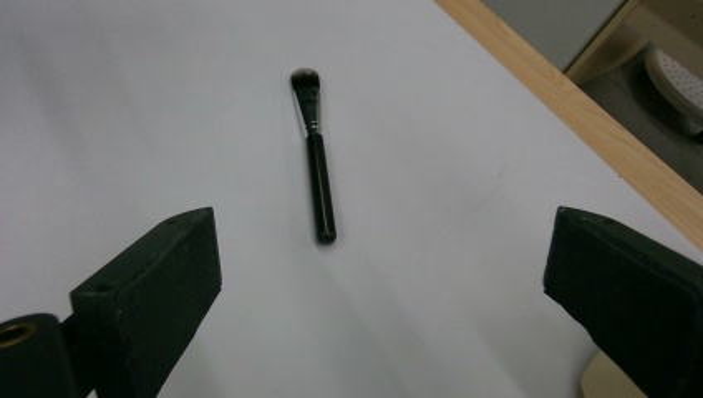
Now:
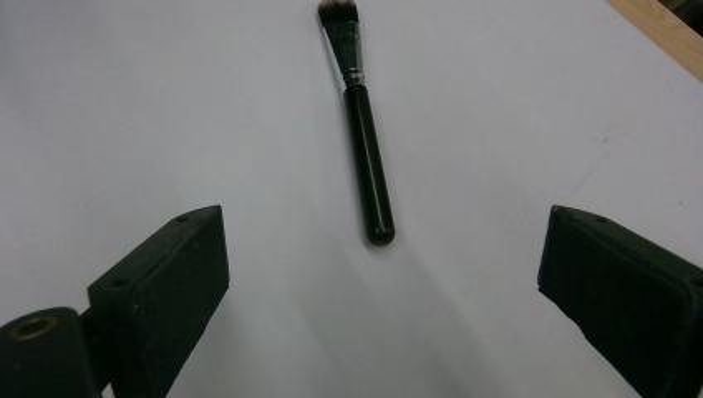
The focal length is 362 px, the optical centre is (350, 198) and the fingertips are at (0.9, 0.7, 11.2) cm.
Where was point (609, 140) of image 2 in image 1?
[503, 175]
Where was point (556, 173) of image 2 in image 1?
[461, 197]
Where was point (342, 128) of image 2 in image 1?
[303, 163]
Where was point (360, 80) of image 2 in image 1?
[318, 130]
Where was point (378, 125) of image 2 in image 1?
[330, 162]
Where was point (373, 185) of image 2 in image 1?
[322, 202]
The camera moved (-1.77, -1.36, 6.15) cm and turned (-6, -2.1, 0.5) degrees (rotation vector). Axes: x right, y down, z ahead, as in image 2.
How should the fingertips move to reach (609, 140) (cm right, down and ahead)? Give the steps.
Same point in image 1: (503, 175)
Lens distortion: small
Without the rotation = (503, 175) rotated by (6, 2.1, -0.5) degrees = (521, 134)
Parallax in x = 521 - 609 = -88 px
Pixels from centre = 521 - 350 = 171 px
Depth = (focal length × move right - pixels from centre × move ahead) / parallax = (362 × (-1.77) - 171 × 6.15) / (-88) = (-640.74 - 1051.65) / (-88) = -1692.39 / (-88) = 19.2 cm
Right of the camera ≈ 13.9 cm
Down from the camera ≈ -3.1 cm
Offset = (right, down, depth) - fingertips = (13.9, -3.1, 19.2) - (0.9, 0.7, 11.2) = (13.0, -3.8, 8.0) cm
If I closed now, would that point be between the fingertips? no
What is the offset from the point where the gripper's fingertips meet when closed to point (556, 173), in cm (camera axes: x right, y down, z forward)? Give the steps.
Same point in image 1: (461, 197)
Lens distortion: small
Without the rotation = (461, 197) rotated by (6, 2.1, -0.5) degrees = (476, 158)
Parallax in x = 476 - 556 = -80 px
Pixels from centre = 476 - 350 = 126 px
Depth = (focal length × move right - pixels from centre × move ahead) / parallax = (362 × (-1.77) - 126 × 6.15) / (-80) = (-640.74 - 774.9) / (-80) = -1415.64 / (-80) = 17.7 cm
Right of the camera = (x - centre x) × depth / focal length = (556 - 350) × 17.7 / 362 = 10.1 cm
Down from the camera = (y - centre y) × depth / focal length = (173 - 198) × 17.7 / 362 = -1.2 cm
Offset = (right, down, depth) - fingertips = (10.1, -1.2, 17.7) - (0.9, 0.7, 11.2) = (9.2, -1.9, 6.5) cm
If I closed now, would that point be between the fingertips? no
